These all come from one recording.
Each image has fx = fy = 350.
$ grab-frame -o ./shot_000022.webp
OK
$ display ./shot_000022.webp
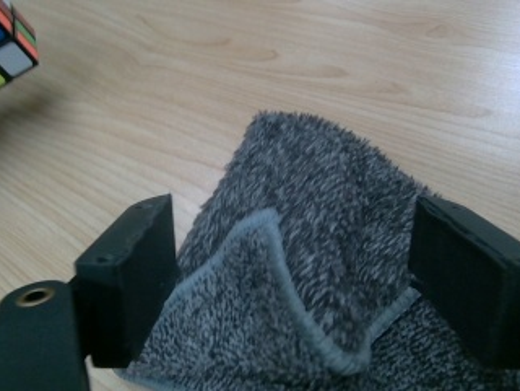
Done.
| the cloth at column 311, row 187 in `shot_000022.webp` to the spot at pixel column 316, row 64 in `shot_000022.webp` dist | 0.127 m |
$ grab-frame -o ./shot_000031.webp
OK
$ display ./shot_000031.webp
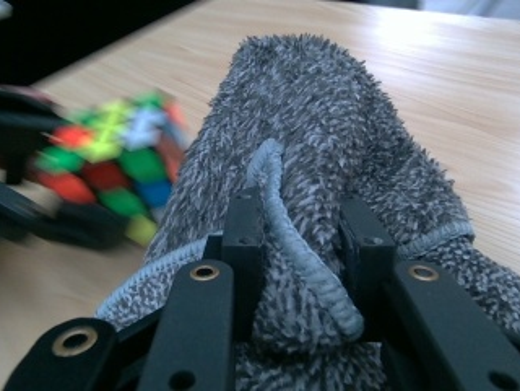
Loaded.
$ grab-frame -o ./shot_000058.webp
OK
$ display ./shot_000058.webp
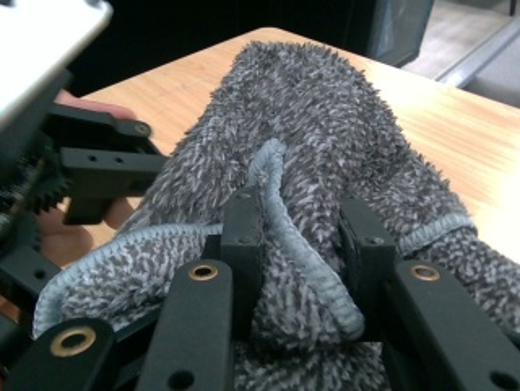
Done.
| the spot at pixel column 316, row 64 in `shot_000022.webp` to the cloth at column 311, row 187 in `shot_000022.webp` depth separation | 0.095 m |
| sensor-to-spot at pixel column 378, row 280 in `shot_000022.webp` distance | 0.131 m |
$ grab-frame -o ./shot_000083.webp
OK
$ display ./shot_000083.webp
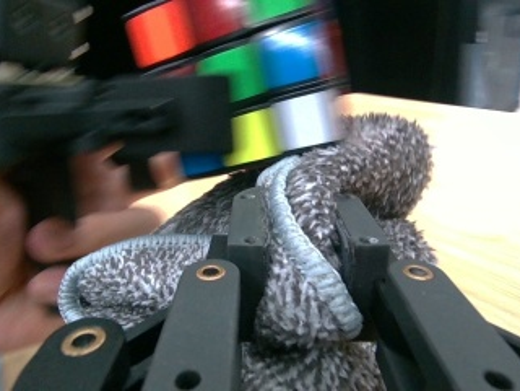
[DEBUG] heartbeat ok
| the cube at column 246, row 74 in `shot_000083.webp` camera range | 0.103 m |
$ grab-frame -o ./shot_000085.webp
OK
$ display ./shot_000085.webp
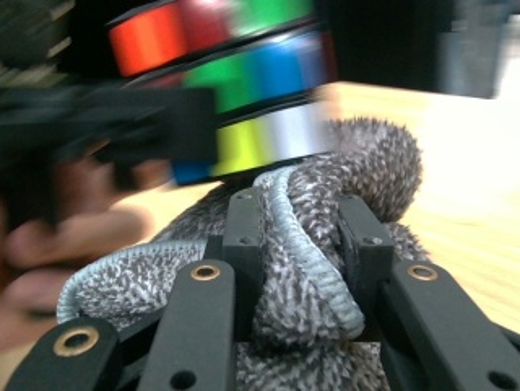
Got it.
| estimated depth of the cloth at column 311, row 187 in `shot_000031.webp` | 0.093 m |
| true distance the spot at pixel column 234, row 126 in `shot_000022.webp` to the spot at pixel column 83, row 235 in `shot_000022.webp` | 0.104 m |
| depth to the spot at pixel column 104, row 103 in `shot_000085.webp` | 0.102 m |
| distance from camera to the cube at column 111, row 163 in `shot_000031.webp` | 0.165 m |
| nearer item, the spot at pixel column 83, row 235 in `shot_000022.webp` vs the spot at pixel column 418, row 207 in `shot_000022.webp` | the spot at pixel column 418, row 207 in `shot_000022.webp` |
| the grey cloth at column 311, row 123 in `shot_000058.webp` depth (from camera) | 0.111 m |
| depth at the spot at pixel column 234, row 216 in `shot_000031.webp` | 0.084 m |
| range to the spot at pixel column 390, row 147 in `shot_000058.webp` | 0.111 m |
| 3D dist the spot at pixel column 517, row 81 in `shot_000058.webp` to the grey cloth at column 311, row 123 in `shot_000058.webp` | 1.968 m |
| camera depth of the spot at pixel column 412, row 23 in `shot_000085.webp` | 1.229 m |
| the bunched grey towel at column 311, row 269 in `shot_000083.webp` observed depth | 0.077 m |
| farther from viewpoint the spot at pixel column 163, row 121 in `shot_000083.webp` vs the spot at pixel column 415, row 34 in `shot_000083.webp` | the spot at pixel column 415, row 34 in `shot_000083.webp` |
